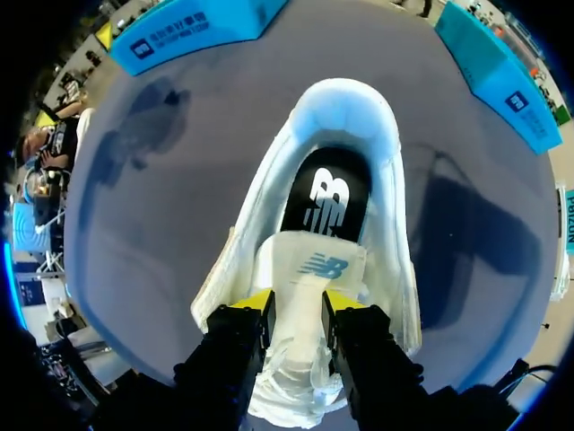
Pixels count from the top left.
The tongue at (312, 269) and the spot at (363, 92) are 95 millimetres apart.
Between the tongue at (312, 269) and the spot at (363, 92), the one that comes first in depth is the spot at (363, 92).
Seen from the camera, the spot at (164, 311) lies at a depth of 177 millimetres.
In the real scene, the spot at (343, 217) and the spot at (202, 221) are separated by 145 millimetres, point to point.
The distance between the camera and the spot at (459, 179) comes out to 171 millimetres.
